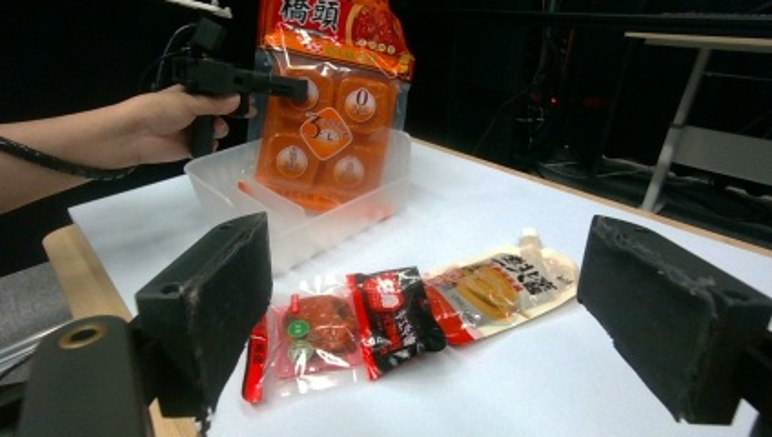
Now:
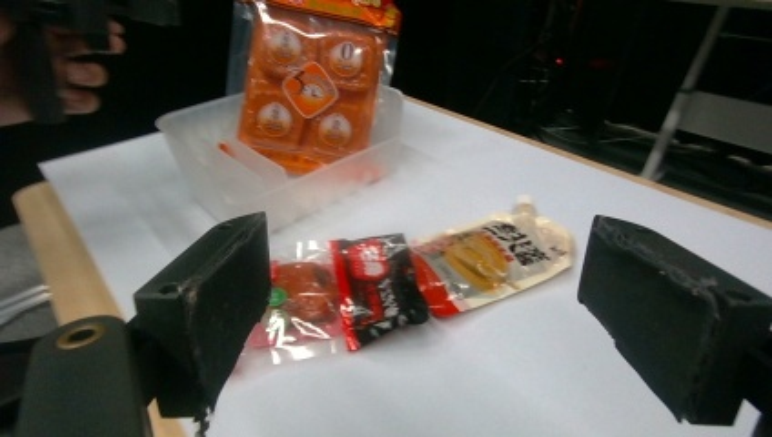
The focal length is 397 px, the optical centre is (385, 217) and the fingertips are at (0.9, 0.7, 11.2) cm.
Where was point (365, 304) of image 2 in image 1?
[383, 334]
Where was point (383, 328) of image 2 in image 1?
[401, 357]
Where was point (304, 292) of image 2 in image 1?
[326, 323]
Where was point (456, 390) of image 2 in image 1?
[474, 415]
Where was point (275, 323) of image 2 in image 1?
[300, 354]
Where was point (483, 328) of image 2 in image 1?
[497, 355]
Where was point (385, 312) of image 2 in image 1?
[403, 341]
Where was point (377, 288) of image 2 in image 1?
[394, 319]
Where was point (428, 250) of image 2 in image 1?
[441, 282]
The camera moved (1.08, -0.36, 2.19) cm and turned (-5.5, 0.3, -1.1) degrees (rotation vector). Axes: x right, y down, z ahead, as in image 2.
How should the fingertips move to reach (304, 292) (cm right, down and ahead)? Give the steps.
In image 1: (326, 323)
Lens distortion: small
With the camera's turn undone = (326, 323) rotated by (5.5, -0.3, 1.1) degrees = (323, 282)
Disparity in x = 323 - 304 = 19 px
Pixels from centre = 323 - 385 = -62 px
Depth = (focal length * move right - pixels from centre * move ahead) / disparity = (397 * 1.08 - (-62) * 2.19) / 19 = (428.76 - (-135.78)) / 19 = 564.54 / 19 = 29.7 cm
Right of the camera = (x - centre x) * depth / focal length = (304 - 385) * 29.7 / 397 = -6.1 cm
Down from the camera = (y - centre y) * depth / focal length = (292 - 217) * 29.7 / 397 = 5.6 cm
From the fingertips = (right, down, depth) - fingertips = (-6.1, 5.6, 29.7) - (0.9, 0.7, 11.2) = (-7.0, 4.9, 18.5) cm
Would closing now pinch that exact spot? no
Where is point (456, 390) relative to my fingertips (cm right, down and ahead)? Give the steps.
In image 1: (474, 415)
Lens distortion: small
With the camera's turn undone = (474, 415) rotated by (5.5, -0.3, 1.1) degrees = (465, 371)
Disparity in y = 371 - 390 = -19 px
Pixels from centre = 371 - 217 = 154 px
Depth = (focal length * move down - pixels from centre * move ahead) / disparity = (397 * (-0.36) - 154 * 2.19) / (-19) = (-142.92 - 337.26) / (-19) = -480.18 / (-19) = 25.3 cm
Right of the camera = (x - centre x) * depth / focal length = (456 - 385) * 25.3 / 397 = 4.5 cm
Down from the camera = (y - centre y) * depth / focal length = (390 - 217) * 25.3 / 397 = 11.0 cm
From the fingertips = (right, down, depth) - fingertips = (4.5, 11.0, 25.3) - (0.9, 0.7, 11.2) = (3.6, 10.3, 14.1) cm
Would closing now pinch that exact spot? no
